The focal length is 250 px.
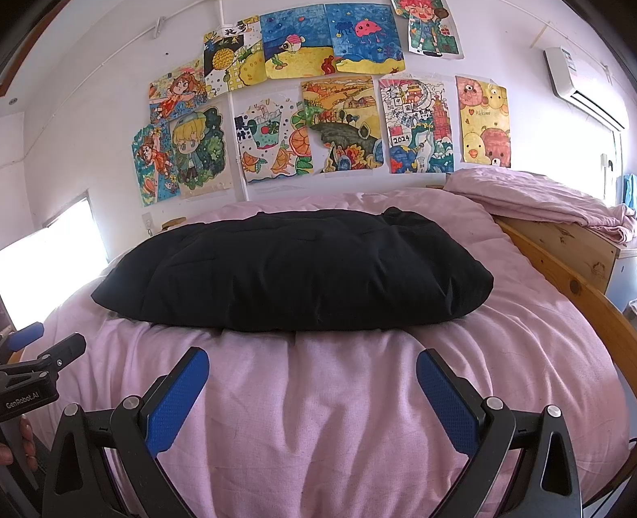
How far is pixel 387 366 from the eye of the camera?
0.201 m

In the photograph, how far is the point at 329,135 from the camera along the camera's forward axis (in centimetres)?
82.4

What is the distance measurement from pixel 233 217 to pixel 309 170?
0.344 meters

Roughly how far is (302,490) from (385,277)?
0.191 meters

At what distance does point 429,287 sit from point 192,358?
195 mm

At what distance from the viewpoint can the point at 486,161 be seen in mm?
796

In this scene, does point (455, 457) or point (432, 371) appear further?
point (455, 457)

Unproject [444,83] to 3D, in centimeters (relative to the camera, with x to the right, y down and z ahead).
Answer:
(48.2, -68.2, 69.2)

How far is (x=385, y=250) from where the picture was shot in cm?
24.3

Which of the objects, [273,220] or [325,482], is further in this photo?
[273,220]

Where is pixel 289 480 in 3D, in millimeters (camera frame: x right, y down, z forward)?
(-20, 159, 126)

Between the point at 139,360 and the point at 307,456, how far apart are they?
211 millimetres

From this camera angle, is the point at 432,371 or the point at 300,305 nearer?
the point at 432,371

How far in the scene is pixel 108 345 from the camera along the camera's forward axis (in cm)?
22.1

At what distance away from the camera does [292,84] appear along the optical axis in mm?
749

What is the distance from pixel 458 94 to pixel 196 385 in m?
1.112

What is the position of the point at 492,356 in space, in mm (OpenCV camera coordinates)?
(163, 87, 177)

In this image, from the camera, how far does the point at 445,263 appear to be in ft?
0.740

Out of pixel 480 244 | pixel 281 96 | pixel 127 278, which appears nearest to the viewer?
pixel 127 278

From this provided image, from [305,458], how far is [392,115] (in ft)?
3.166

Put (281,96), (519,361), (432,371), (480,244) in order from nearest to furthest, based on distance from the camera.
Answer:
1. (432,371)
2. (519,361)
3. (480,244)
4. (281,96)

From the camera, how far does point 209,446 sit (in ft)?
0.477

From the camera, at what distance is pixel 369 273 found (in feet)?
0.722
